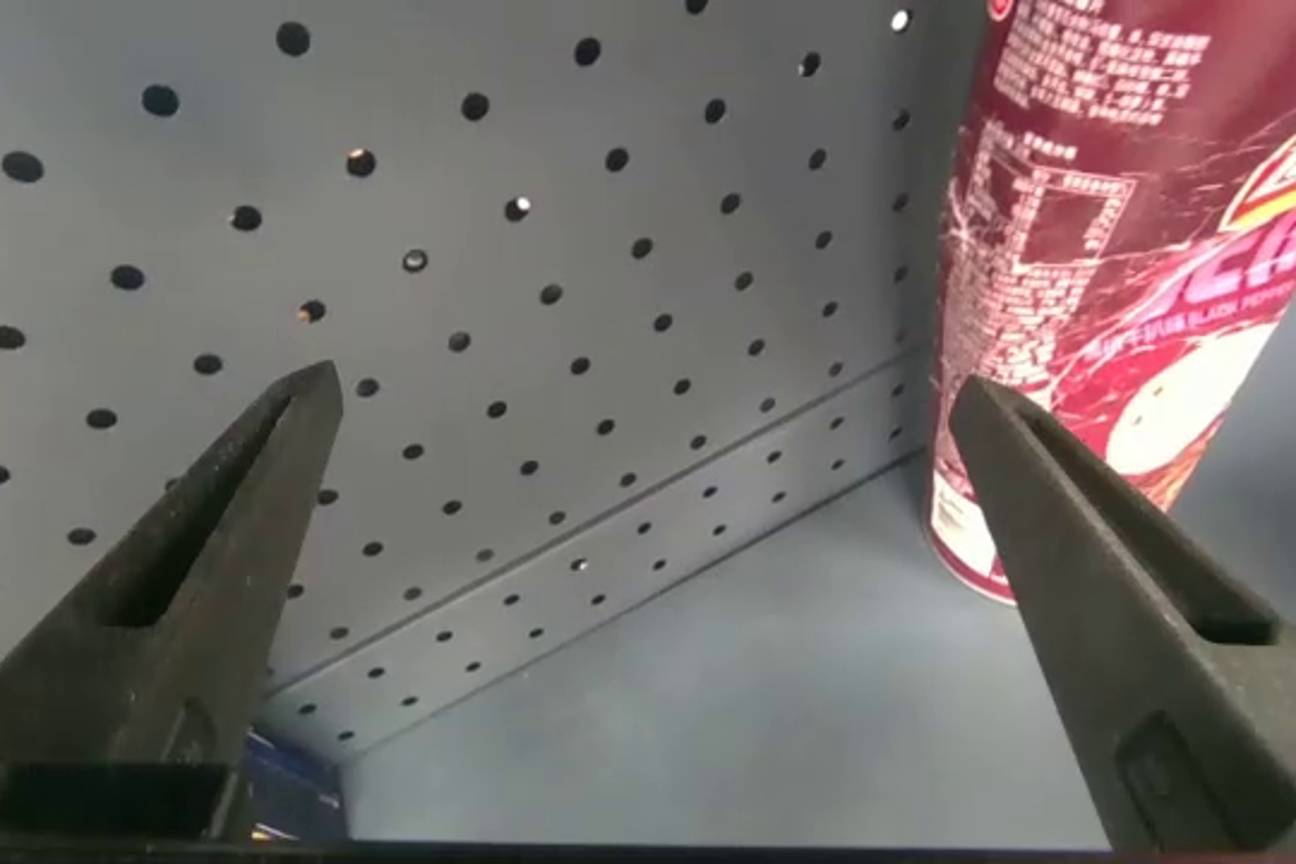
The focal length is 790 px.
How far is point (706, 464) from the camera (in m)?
0.26
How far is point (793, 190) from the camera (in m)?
0.20
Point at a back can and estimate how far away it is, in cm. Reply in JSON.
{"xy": [1136, 265], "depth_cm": 15.4}
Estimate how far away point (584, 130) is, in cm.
16.6
